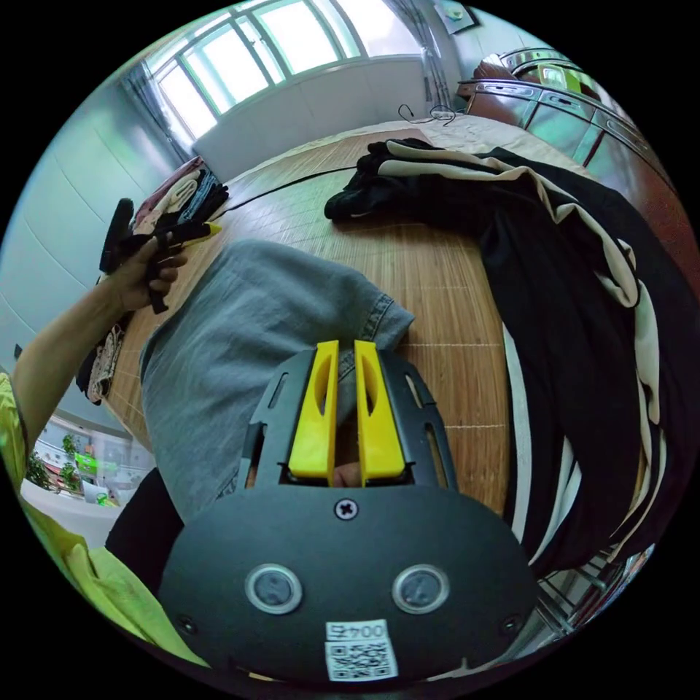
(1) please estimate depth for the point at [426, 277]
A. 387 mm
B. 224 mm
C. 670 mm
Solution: B
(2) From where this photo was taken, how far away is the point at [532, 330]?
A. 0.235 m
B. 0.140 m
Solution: B
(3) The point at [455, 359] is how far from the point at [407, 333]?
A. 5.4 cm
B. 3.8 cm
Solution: A
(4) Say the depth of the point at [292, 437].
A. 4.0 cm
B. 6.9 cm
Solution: B
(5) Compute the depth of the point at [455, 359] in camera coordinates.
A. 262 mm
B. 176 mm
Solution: B
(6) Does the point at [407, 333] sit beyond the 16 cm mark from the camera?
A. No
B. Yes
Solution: B
